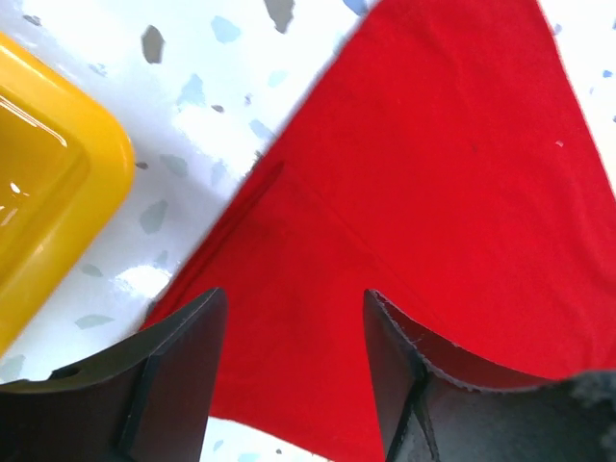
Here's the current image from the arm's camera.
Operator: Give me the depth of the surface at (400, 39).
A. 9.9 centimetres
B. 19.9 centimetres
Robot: B
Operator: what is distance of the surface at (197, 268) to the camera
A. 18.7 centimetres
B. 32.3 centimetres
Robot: A
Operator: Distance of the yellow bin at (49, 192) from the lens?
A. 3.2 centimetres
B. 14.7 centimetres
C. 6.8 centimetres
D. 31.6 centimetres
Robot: B
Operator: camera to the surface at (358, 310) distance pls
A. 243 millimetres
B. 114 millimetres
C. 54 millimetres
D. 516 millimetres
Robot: A
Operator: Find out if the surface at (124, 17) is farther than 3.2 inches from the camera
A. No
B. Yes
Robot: B
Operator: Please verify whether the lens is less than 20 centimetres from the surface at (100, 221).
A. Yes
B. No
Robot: A
